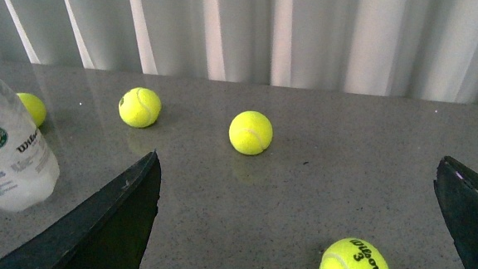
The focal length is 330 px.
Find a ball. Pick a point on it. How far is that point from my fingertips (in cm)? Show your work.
Where the fingertips would meet: pixel (291, 163), depth ≈ 10.0 cm
Ball: pixel (351, 261), depth ≈ 29.7 cm
Forward = object depth − fingertip depth = 29.7 − 10.0 = 19.7 cm
Right of the fingertips ≈ 7.0 cm
Down from the fingertips ≈ 13.4 cm
Distance = √(forward² + right² + down²) = √(19.7² + 7.0² + 13.4²) = 24.8 cm
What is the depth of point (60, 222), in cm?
6.9
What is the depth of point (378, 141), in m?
0.558
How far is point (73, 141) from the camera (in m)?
0.538
